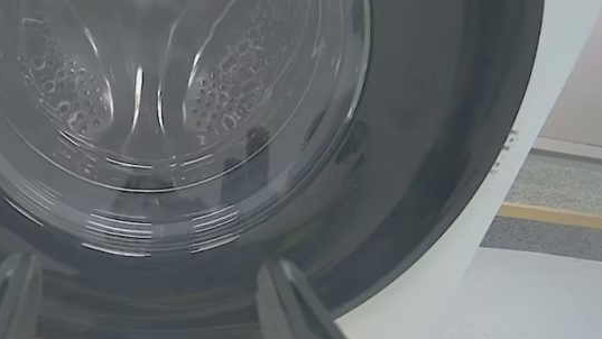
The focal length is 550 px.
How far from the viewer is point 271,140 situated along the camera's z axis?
17.59 inches

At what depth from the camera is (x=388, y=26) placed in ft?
1.267

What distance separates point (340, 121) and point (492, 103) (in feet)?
0.327

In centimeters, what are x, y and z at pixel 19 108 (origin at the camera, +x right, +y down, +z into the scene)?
(-21.5, -4.9, 39.9)

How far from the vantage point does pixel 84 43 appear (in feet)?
1.283

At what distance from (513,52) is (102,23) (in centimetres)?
27.4

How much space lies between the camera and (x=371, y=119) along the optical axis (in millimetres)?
414

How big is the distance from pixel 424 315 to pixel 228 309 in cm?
19.4

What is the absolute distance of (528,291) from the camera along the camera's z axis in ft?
4.012

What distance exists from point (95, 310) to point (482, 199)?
0.332m

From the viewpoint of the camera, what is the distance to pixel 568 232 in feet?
4.685

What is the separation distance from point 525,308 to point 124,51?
3.312ft

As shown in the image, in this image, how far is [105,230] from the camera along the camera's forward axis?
1.448 ft

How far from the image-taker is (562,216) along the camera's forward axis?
138.7 cm

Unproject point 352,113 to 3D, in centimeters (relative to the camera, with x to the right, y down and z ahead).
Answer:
(3.6, -3.9, 42.5)

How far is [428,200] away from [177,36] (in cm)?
22.0

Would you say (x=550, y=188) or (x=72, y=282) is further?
(x=550, y=188)

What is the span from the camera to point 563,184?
1.489m

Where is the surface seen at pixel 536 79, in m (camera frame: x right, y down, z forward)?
(0.168, -0.064, 0.455)

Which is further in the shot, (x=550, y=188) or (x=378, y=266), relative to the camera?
(x=550, y=188)
